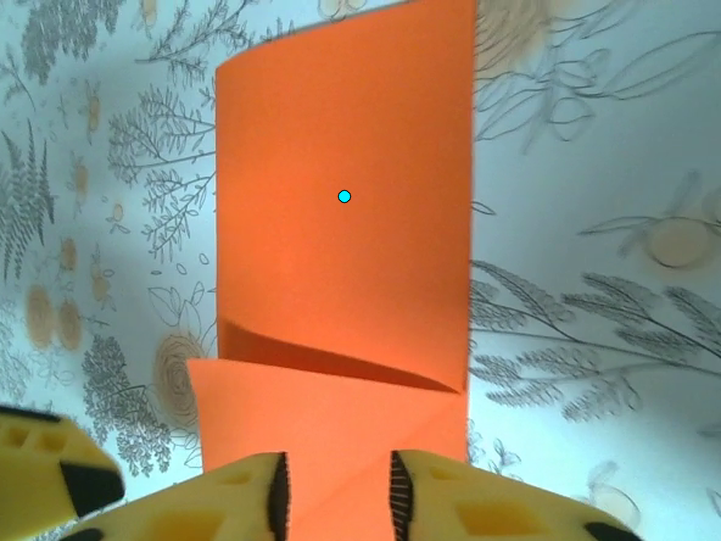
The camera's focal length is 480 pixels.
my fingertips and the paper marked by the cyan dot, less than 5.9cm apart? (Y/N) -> N
